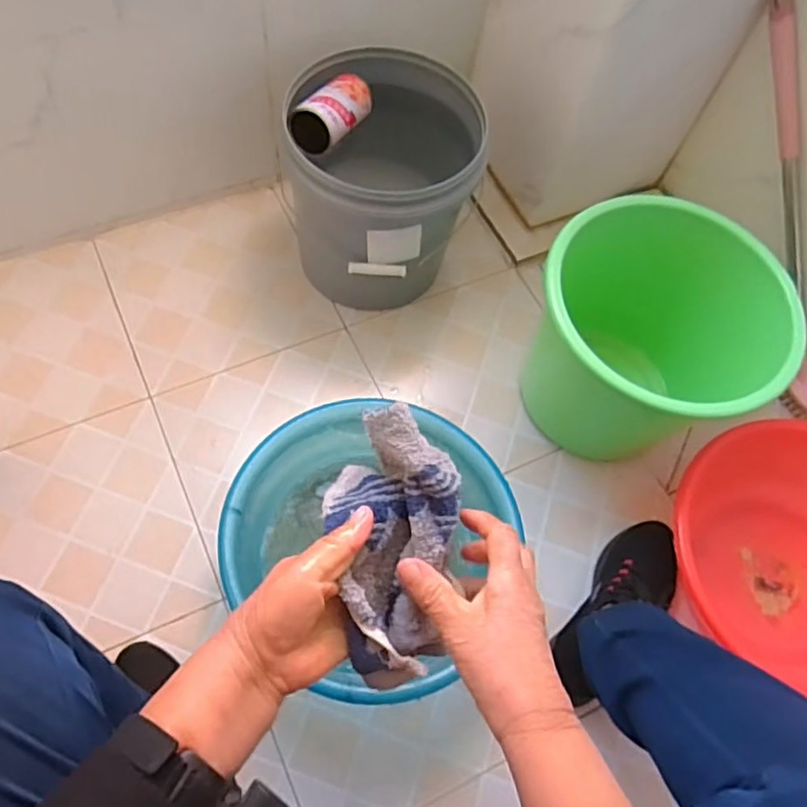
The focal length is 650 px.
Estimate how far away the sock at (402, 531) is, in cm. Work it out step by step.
Endpoints: (384, 405), (384, 687)
Physical span ~ 19.2 cm
Apparent span = 687 - 405 = 282 px
Depth = focal length * physical span / apparent span = 650 * 19.2 / 282 = 44.3 cm
